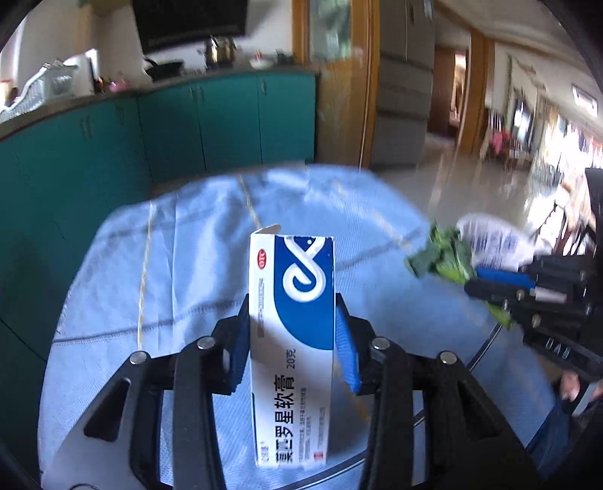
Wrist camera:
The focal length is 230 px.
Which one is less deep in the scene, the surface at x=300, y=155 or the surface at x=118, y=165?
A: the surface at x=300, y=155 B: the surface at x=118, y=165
B: the surface at x=118, y=165
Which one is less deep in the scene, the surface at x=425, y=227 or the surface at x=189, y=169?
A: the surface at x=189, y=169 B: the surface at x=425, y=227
B: the surface at x=425, y=227
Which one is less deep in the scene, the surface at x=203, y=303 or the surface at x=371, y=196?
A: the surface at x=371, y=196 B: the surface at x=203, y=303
B: the surface at x=203, y=303
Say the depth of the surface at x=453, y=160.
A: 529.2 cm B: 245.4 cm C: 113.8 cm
B: 245.4 cm
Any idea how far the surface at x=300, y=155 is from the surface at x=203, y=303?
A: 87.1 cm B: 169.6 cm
B: 169.6 cm
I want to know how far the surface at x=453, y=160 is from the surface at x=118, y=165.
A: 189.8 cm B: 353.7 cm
B: 353.7 cm
